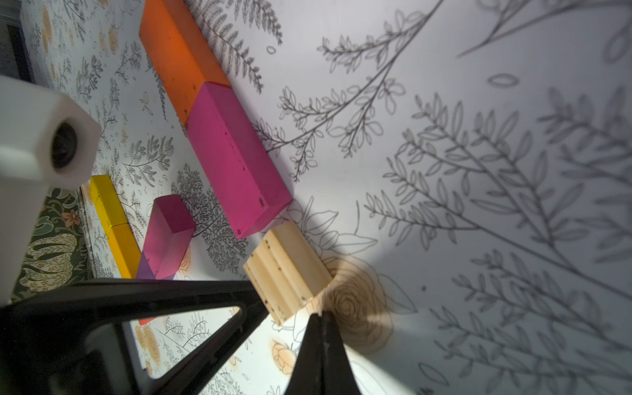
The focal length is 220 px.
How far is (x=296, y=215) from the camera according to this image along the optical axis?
9.6 cm

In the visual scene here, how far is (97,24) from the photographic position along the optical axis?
0.624 feet

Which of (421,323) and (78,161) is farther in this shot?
(78,161)

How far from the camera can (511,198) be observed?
0.182ft

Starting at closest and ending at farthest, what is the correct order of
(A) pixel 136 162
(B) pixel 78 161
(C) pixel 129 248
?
(B) pixel 78 161, (A) pixel 136 162, (C) pixel 129 248

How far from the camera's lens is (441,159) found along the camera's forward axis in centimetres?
6.2

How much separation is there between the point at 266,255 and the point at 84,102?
0.314m

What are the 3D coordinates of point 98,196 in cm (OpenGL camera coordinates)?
(-22.0, 0.3, -22.1)

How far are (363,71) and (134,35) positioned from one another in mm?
179

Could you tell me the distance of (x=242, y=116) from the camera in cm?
10.0

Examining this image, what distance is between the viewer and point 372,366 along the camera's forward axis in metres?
0.087

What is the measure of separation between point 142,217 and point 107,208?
50 mm

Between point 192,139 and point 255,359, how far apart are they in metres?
0.122

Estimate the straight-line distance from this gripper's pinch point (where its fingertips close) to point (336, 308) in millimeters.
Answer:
11

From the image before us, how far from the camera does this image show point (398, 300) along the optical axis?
76 millimetres

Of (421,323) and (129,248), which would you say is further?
(129,248)

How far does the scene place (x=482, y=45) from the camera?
0.054 metres

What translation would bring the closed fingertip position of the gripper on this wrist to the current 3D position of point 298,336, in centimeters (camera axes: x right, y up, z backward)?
(-1.1, -1.2, -1.3)

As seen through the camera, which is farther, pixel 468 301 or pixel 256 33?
pixel 256 33

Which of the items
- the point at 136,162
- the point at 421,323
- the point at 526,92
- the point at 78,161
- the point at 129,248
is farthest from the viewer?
the point at 129,248

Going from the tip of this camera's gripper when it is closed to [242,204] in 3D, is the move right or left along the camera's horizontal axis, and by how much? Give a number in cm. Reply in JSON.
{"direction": "left", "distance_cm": 3.2}

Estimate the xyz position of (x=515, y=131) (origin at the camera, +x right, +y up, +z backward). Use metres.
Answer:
(0.047, 0.015, -0.053)

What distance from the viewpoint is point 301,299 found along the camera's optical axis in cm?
8.5

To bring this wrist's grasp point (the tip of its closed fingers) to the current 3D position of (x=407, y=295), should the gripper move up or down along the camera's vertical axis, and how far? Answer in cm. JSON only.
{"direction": "up", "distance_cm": 2.1}

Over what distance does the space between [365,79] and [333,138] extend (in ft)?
0.066

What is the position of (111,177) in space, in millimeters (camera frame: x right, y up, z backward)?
(-224, 22, -238)

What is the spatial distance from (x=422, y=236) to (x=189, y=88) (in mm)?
114
